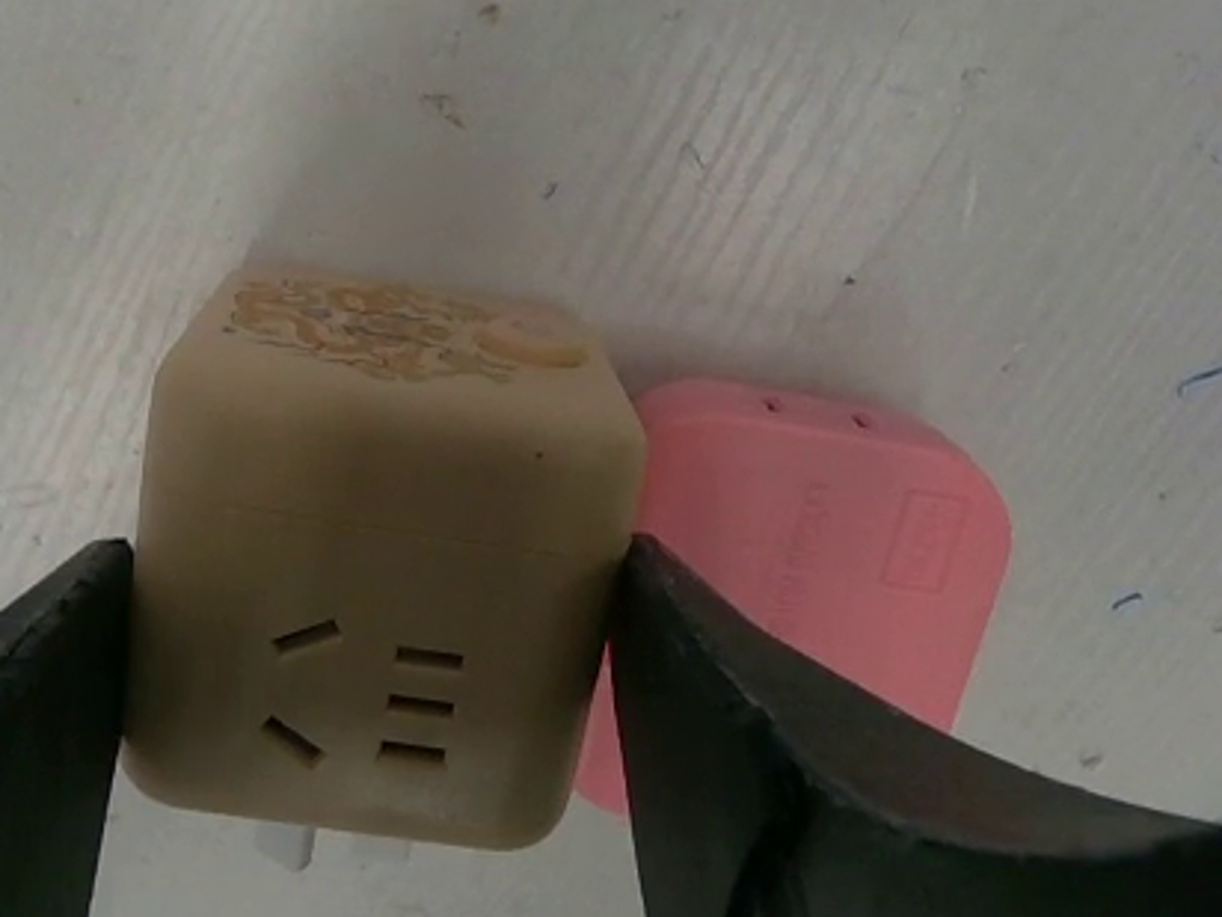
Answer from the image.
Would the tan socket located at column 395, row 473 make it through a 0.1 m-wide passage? yes
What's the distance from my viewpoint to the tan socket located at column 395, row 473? 12.5 cm
